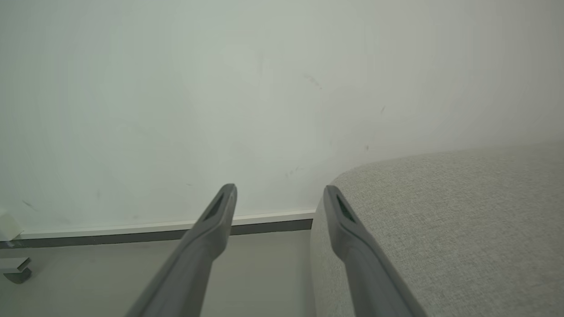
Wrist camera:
What's the range from the camera to point x=139, y=143 (centimeters)?
Answer:
about 56.8 centimetres
Between point x=47, y=306 and point x=139, y=143, how far is it (centimeters)?
Answer:
about 50.9 centimetres
Please determine how far apart point x=90, y=82 and point x=462, y=65 are. Give it in centimeters.
Answer:
about 83.5 centimetres
Say the depth of point x=90, y=82. Give it in centimeters.
Answer:
about 50.8 centimetres
